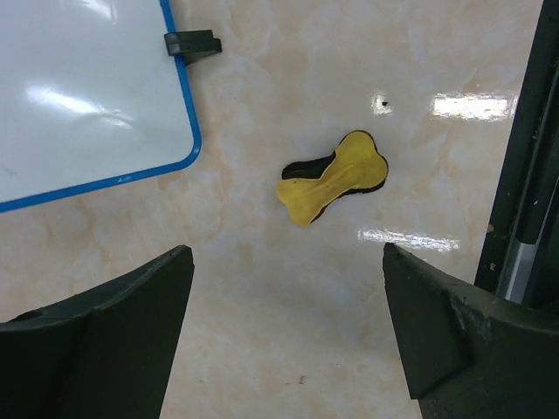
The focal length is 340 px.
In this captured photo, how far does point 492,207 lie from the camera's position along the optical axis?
215mm

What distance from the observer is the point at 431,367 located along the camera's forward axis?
98 millimetres

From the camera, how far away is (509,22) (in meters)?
0.185

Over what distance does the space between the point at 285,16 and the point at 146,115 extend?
11.1cm

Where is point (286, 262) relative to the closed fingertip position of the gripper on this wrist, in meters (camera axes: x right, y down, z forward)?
(0.001, 0.022, 0.123)

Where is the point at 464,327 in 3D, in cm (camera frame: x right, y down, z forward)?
(4.2, 2.7, 7.9)

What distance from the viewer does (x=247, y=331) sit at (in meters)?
0.306

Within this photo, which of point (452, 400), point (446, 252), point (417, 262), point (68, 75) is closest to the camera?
point (452, 400)

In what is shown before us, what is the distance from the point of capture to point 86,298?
0.293 ft

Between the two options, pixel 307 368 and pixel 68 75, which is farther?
pixel 307 368

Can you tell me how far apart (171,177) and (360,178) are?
0.517ft

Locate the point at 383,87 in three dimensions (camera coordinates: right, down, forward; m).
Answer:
(0.062, -0.077, 0.214)

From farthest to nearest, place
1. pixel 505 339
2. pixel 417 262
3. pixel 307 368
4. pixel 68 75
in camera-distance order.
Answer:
pixel 307 368 > pixel 68 75 > pixel 417 262 > pixel 505 339

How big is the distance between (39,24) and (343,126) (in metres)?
0.187

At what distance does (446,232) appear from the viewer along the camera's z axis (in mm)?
228

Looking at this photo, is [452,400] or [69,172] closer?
[452,400]

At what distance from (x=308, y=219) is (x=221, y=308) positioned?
5.21 inches

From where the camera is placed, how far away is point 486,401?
0.072 metres

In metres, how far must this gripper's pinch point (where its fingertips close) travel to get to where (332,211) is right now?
0.106

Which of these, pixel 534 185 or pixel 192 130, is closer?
pixel 534 185

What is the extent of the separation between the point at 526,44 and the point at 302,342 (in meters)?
0.258

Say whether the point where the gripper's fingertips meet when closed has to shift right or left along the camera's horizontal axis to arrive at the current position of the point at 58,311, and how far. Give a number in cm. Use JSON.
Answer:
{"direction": "left", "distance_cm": 5.4}

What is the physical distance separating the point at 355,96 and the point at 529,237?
14.1 cm

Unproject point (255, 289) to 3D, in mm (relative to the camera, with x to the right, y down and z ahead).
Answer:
(-24, 67, 290)

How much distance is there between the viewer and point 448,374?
8.6 centimetres

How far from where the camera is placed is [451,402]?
0.282ft

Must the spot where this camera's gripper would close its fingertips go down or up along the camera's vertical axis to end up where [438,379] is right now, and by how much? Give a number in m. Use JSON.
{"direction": "down", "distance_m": 0.027}
